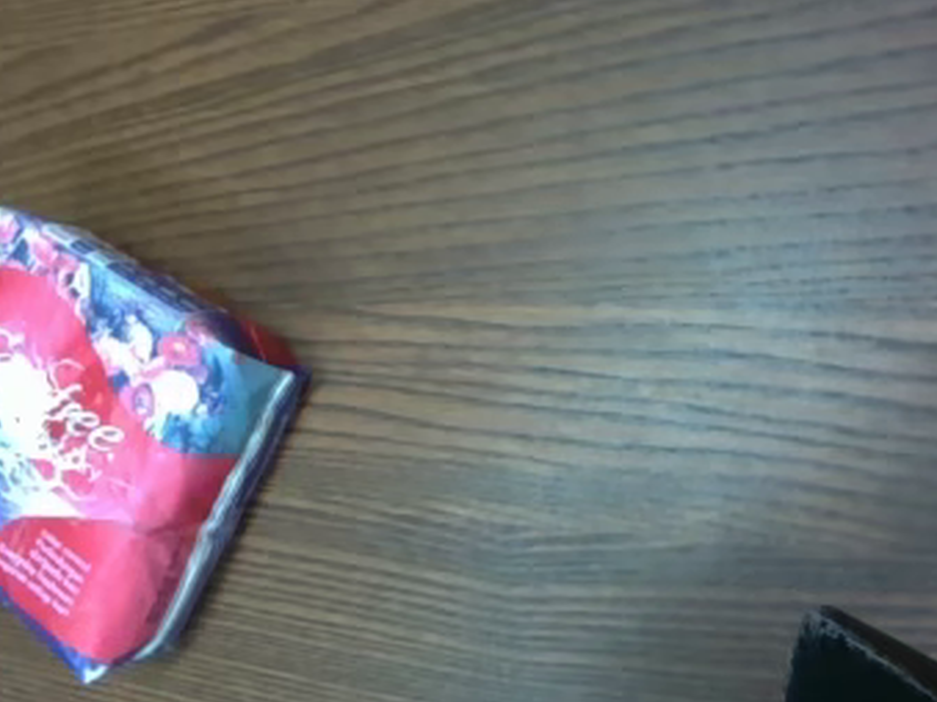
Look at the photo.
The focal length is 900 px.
Is a left pan the correct fix for the packet located at [89, 418] being off-centre?
yes

To centre the packet located at [89, 418] in the next shot, should the wrist yaw right or left?
left

